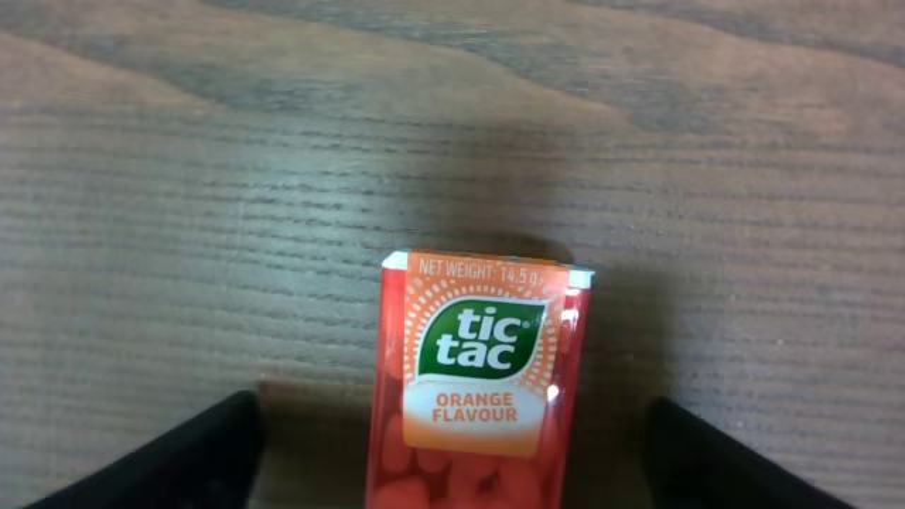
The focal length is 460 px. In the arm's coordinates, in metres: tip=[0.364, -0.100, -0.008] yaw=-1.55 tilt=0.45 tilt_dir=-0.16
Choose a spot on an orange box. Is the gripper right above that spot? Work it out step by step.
Orange box: at (481, 382)
Where the gripper would land: (443, 425)
Error right in the picture ≈ 0.006 m
Error up in the picture ≈ 0.013 m
Picture right, in the arm's axes = (cos(yaw), sin(yaw)) = (cos(-1.55), sin(-1.55)) = (0.021, -1.000)
Picture up, in the arm's axes = (-sin(yaw), cos(yaw)) = (1.000, 0.021)
Move = error right * picture right + error up * picture up = 0.006 * (0.021, -1.000) + 0.013 * (1.000, 0.021) = (0.013, -0.006) m
Goal = tip + move = (0.364, -0.100) + (0.013, -0.006) = (0.377, -0.106) m
Length of the move = sqrt(0.013^2 + (-0.006)^2) = 0.014 m
Lined up (within 0.02 m)? 0.014 < 0.02, so yes
